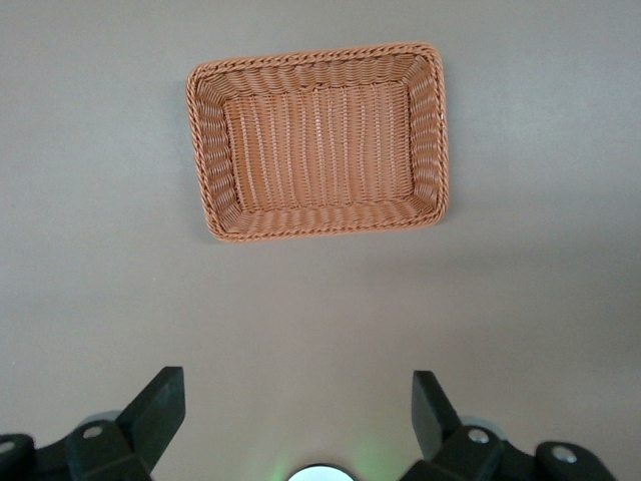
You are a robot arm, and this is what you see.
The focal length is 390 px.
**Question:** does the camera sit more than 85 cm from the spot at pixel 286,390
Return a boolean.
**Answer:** False

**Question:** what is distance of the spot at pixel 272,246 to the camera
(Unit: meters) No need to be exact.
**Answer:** Around 0.62 m.

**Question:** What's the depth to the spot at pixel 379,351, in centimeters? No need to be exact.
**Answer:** Around 66 cm.

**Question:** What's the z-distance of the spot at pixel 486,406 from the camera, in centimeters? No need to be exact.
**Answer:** Around 67 cm.

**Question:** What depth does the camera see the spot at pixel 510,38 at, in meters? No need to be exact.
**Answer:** Around 0.56 m.

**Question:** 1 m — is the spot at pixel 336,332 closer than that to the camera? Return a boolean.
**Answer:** True

